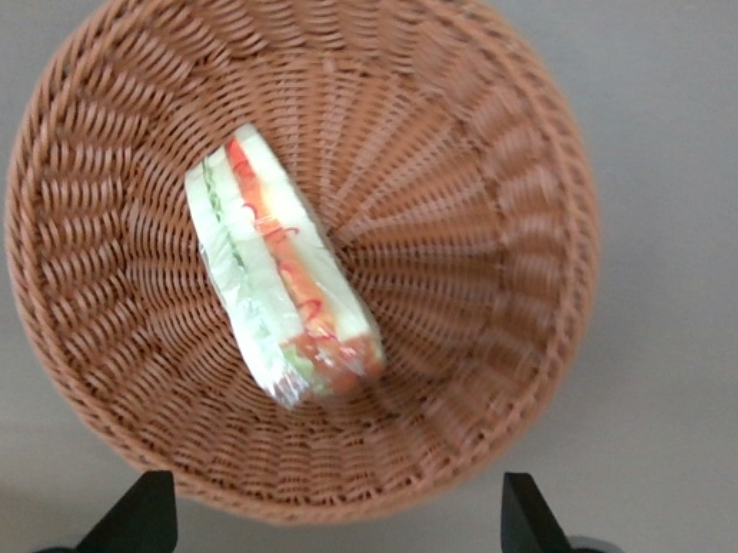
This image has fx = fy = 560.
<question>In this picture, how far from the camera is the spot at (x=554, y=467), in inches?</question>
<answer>13.9 inches.</answer>
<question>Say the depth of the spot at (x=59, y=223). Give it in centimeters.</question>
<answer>29.2 centimeters.</answer>
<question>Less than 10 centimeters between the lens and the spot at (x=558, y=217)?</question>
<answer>No.</answer>
